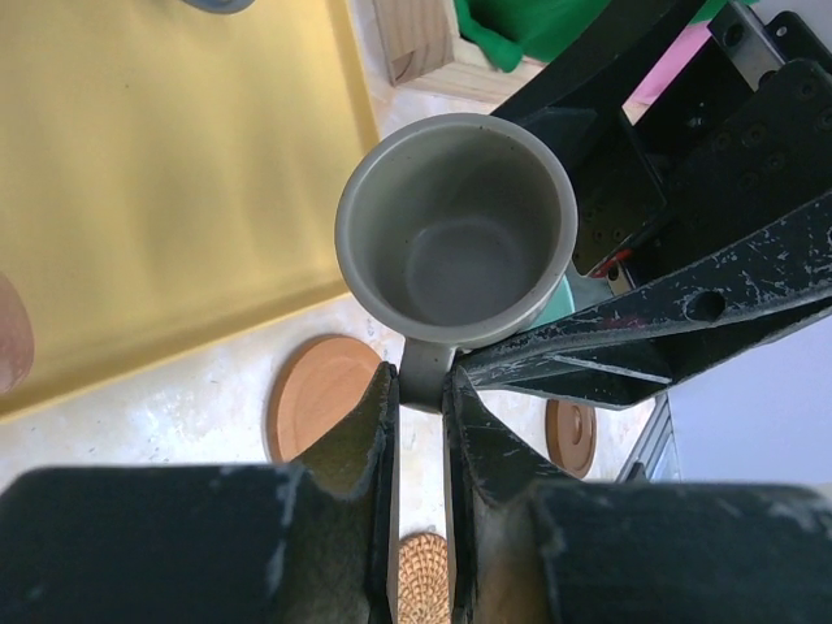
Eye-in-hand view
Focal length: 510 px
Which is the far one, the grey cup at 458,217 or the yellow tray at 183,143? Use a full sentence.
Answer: Depth comparison of the grey cup at 458,217 and the yellow tray at 183,143: the farther is the yellow tray.
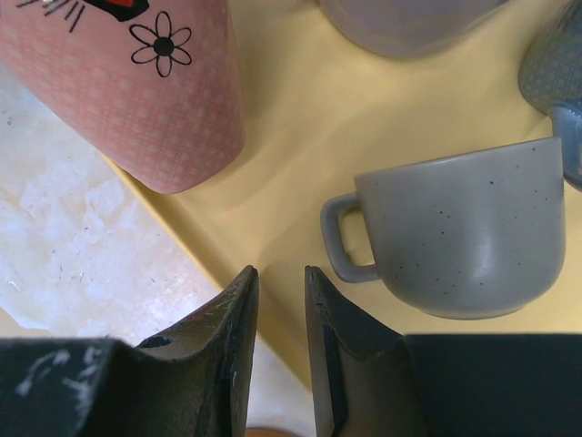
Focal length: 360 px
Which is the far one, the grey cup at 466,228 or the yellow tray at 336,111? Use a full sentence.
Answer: Depth comparison of the grey cup at 466,228 and the yellow tray at 336,111: the farther is the yellow tray.
